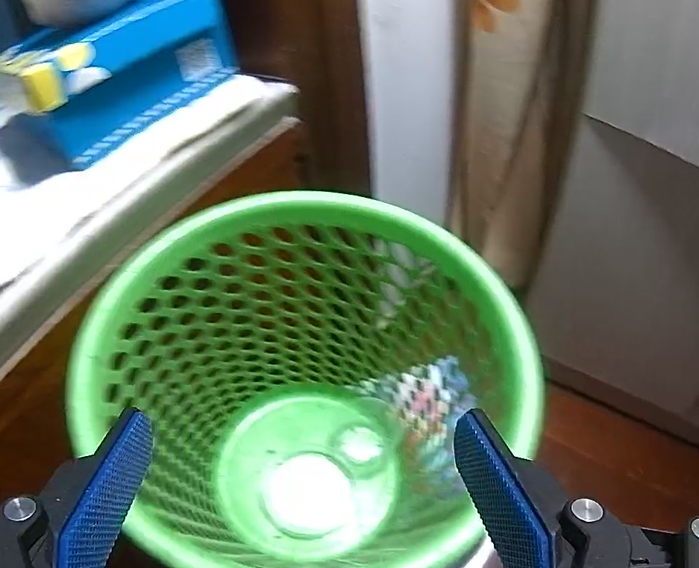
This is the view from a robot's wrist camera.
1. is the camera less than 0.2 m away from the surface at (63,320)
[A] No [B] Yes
A
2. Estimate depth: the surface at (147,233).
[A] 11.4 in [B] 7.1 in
A
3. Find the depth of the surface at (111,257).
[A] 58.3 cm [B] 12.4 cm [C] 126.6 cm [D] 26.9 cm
D
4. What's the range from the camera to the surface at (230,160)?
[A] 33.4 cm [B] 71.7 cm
A
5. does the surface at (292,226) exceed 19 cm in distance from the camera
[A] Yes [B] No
A
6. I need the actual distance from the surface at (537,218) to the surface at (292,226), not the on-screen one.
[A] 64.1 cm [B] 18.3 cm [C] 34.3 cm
A
